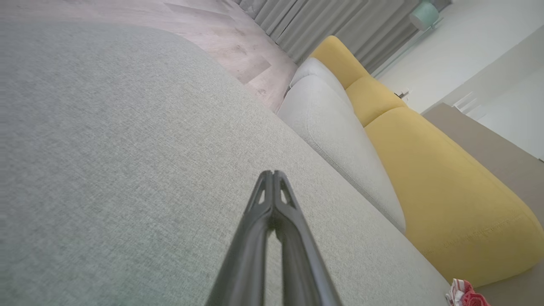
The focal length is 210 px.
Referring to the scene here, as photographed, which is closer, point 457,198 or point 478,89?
point 457,198

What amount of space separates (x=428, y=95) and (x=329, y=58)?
1.240 meters

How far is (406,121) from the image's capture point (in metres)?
1.276

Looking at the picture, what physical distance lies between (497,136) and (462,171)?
23.45 inches

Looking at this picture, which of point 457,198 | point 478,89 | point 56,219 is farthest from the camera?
point 478,89

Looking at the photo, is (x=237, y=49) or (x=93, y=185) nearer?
(x=93, y=185)

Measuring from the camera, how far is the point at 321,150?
607 millimetres

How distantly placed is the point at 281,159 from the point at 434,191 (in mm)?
826

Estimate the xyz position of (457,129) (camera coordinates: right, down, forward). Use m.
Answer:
(1.221, -0.211, 1.315)

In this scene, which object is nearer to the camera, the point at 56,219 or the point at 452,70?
the point at 56,219

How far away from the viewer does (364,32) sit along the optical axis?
305.3 centimetres

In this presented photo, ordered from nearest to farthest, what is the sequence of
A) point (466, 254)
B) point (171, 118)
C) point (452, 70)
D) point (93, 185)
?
point (93, 185) → point (171, 118) → point (466, 254) → point (452, 70)

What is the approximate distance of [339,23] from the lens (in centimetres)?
304.4

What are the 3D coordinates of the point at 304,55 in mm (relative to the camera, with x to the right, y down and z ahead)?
(528, -1734, 3350)

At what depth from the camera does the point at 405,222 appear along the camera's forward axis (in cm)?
81.1

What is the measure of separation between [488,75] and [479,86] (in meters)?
0.090

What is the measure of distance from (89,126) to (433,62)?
2845 mm

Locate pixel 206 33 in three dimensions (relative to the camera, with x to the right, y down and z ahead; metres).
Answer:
(-0.474, -0.935, 1.485)

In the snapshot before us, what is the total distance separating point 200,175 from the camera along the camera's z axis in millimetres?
182

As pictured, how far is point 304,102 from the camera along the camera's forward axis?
0.885m

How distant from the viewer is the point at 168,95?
221 millimetres

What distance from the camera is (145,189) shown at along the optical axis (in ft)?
0.475

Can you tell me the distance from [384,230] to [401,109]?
135.4 cm
